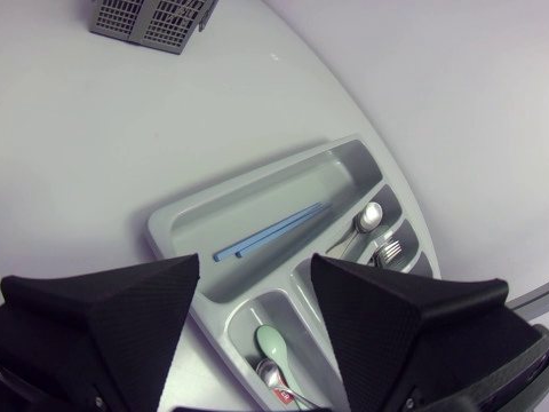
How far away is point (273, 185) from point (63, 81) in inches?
10.55

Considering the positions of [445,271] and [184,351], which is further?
[445,271]

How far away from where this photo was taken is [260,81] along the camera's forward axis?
1.314 ft

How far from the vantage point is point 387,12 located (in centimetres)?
52.6

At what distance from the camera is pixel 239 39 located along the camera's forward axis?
436mm

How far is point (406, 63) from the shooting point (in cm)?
56.4

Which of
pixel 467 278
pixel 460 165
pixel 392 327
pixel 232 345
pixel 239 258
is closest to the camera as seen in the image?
pixel 392 327

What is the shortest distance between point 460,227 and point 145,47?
2.785 ft

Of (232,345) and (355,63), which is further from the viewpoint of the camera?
(355,63)

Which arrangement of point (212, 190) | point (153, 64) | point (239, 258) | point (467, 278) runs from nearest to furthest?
point (212, 190), point (239, 258), point (153, 64), point (467, 278)

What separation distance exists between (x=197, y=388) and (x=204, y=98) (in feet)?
1.02

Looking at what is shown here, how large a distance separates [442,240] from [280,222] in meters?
0.64

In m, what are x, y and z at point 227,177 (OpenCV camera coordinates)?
(-0.050, -0.029, 0.268)

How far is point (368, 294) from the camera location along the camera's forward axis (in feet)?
0.23

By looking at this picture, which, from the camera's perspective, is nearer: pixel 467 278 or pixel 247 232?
pixel 247 232

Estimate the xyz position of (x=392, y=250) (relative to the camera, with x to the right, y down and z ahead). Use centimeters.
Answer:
(19.1, 7.2, 38.6)

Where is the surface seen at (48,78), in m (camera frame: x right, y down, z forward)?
(-0.234, -0.131, 0.168)

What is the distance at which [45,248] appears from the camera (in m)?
0.13

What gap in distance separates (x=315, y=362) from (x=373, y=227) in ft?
0.79

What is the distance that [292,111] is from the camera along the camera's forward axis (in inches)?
16.38

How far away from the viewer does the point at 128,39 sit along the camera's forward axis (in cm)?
24.2

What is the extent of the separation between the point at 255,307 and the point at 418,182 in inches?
25.37

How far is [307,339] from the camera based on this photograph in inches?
7.93
